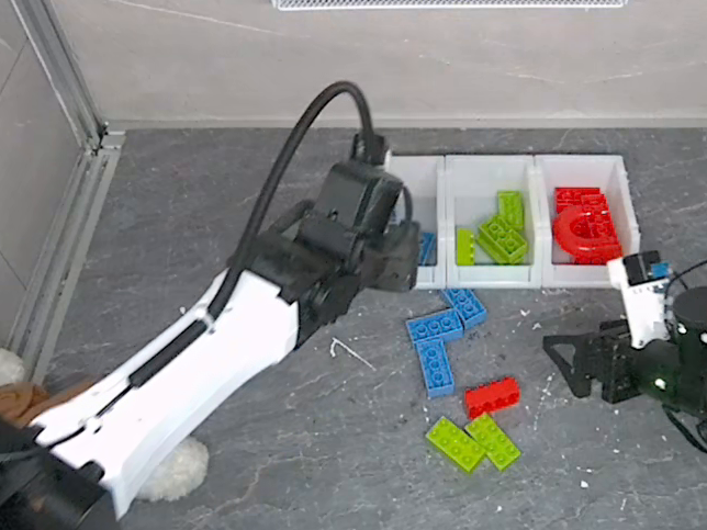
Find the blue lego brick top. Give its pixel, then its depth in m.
(471, 308), 1.006 m
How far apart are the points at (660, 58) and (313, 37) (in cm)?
50.7
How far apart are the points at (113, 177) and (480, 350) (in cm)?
60.4
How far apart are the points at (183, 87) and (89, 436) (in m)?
0.832
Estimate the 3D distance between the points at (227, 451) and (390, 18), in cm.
60.0
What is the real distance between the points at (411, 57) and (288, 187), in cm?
26.1
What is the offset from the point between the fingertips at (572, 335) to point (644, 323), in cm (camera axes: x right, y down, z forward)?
5.7, -2.8, -8.9
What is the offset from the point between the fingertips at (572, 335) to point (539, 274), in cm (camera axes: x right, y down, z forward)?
-2.0, -5.4, 12.8
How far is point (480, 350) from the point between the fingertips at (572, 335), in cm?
14.2
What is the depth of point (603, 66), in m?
1.196
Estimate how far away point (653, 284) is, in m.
0.788
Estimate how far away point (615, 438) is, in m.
0.915
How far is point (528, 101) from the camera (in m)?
1.227
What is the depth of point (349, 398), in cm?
94.8
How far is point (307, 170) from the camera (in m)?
1.180
